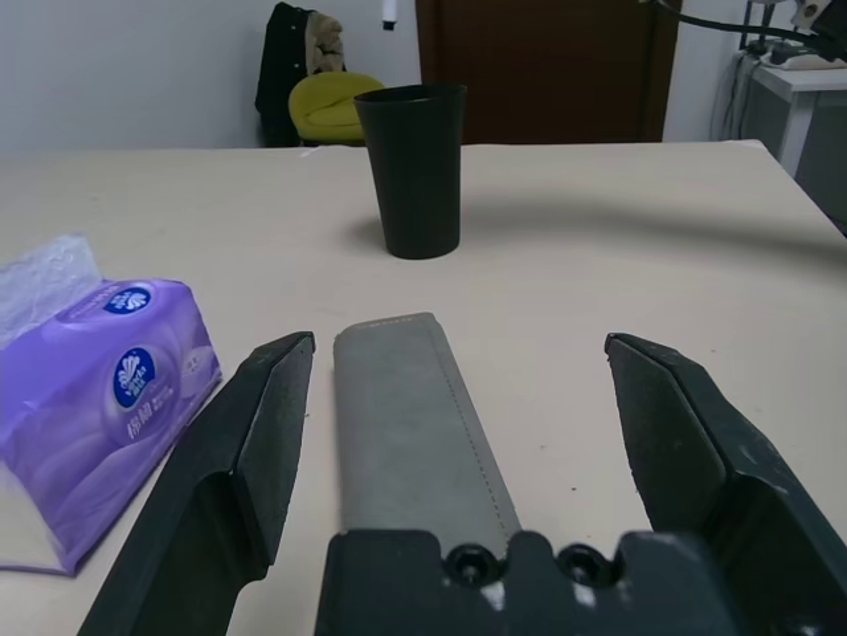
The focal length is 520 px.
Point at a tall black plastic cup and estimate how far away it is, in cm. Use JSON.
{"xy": [410, 122], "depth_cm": 34.5}
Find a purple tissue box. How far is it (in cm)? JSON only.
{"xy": [103, 383], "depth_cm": 20.2}
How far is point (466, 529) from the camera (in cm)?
16.4
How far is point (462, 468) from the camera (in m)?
0.186
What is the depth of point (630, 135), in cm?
204.7
